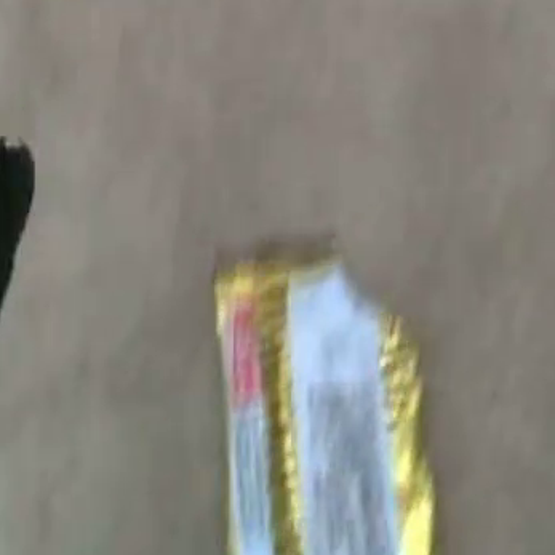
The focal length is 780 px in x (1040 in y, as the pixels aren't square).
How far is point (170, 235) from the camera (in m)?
0.317
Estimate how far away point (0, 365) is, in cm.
31.1
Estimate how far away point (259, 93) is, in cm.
33.0
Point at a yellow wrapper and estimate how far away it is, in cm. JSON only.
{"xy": [330, 488], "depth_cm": 25.8}
